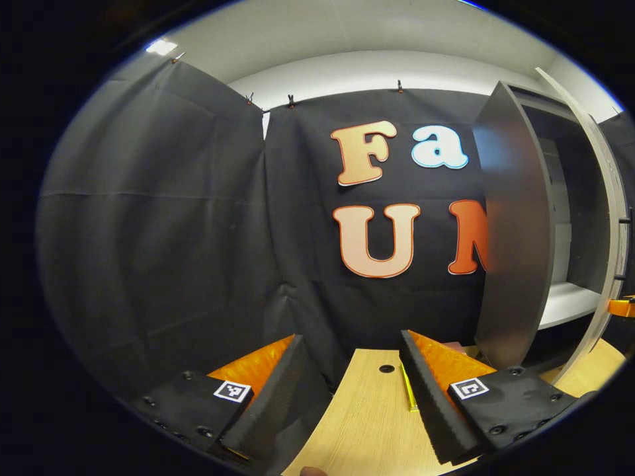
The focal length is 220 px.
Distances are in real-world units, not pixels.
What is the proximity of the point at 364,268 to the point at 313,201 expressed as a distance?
1.307 ft

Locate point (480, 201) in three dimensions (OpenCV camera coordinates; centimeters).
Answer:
(60.3, -15.9, 60.7)

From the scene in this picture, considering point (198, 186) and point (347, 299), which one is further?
point (347, 299)

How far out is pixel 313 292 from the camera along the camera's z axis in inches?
36.39

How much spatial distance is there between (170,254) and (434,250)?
85.6 centimetres

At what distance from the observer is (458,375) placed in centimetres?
6.5

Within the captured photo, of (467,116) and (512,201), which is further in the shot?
(467,116)

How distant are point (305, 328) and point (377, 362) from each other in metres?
0.374

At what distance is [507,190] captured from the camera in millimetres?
357

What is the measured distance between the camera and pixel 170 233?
0.480 metres

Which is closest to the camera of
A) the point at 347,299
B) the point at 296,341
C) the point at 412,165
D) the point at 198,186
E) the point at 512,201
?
the point at 296,341

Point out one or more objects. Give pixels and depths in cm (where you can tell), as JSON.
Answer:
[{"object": "cabinet", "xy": [516, 231], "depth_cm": 33.2}, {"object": "wooden table", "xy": [364, 423]}]

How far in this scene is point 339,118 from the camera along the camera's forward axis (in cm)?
88.7

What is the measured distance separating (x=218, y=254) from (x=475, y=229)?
2.958 ft

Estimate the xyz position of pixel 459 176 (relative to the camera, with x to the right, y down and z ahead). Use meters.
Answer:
(0.539, -0.276, 0.650)

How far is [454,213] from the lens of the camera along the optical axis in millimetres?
643

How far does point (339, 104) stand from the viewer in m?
0.891

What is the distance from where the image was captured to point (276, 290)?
907 mm
